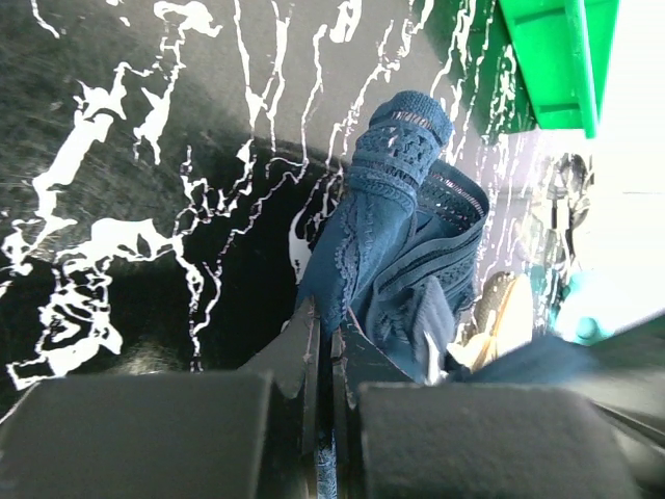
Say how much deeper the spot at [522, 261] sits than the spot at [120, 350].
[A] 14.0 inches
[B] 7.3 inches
[A]
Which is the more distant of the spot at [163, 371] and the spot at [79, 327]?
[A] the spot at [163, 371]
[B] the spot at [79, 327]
[A]
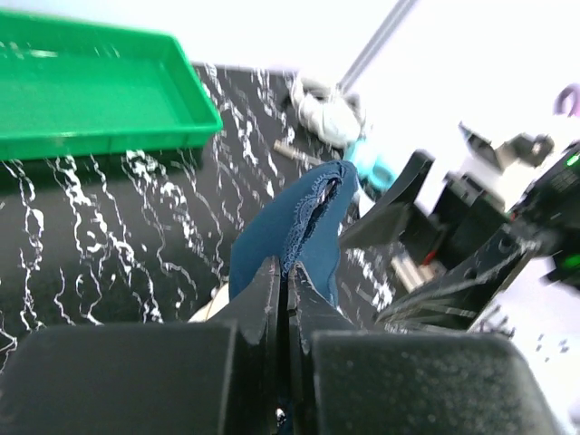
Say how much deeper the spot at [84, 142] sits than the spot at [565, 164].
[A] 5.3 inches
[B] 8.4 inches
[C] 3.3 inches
[B]
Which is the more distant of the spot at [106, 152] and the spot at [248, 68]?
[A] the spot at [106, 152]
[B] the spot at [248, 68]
[B]
